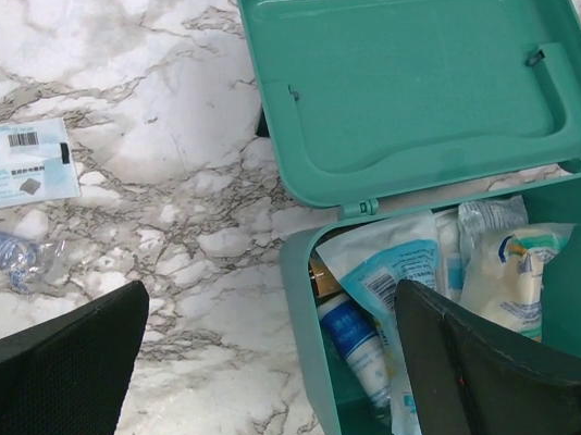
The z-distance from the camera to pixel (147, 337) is 32.1 centimeters.
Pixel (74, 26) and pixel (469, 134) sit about 29.4 centimeters from each other.
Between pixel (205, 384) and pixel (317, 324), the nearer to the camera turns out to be pixel (317, 324).
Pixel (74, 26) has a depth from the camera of 32.3 centimeters.
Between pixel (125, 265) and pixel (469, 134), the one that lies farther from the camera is pixel (125, 265).
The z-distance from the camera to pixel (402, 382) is 26.7 centimeters.
